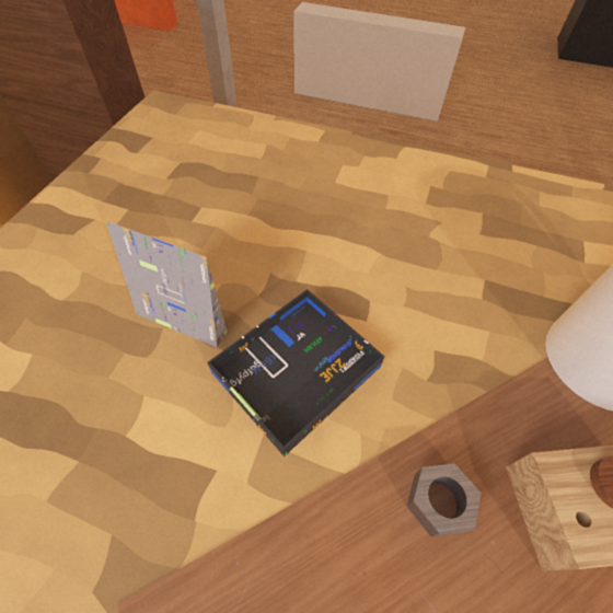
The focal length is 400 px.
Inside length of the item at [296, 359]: 102mm
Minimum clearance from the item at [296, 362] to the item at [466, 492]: 71mm
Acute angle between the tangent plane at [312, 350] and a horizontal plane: 0°
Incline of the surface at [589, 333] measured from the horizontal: 90°
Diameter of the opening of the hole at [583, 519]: 9mm
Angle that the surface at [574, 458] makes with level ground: 0°
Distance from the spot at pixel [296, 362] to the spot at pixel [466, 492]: 151mm
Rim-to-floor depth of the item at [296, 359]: 17mm
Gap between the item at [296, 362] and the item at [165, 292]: 16mm
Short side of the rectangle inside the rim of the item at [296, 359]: 86mm
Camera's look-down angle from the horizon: 55°
